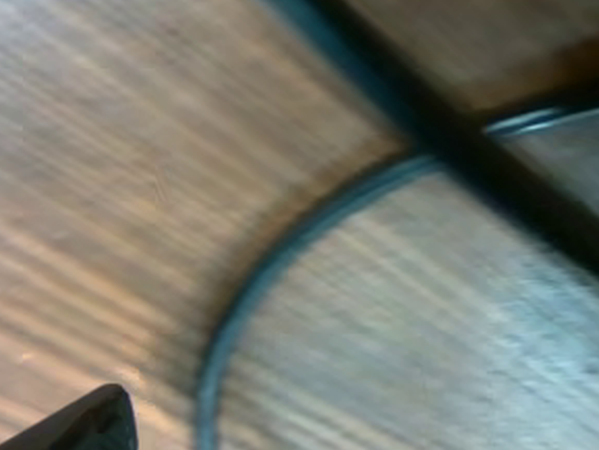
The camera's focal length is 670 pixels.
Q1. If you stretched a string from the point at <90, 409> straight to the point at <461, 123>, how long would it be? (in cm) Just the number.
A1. 5.8

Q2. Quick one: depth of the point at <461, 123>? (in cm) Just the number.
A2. 6.4

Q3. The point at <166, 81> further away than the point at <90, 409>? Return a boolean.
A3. False

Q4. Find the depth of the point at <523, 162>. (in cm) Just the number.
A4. 6.6

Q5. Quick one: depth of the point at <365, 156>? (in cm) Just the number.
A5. 7.0

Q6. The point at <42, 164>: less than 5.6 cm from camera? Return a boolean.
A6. False

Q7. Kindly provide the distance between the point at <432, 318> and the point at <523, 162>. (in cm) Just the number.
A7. 2.7

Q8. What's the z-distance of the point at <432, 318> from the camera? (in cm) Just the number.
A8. 8.6

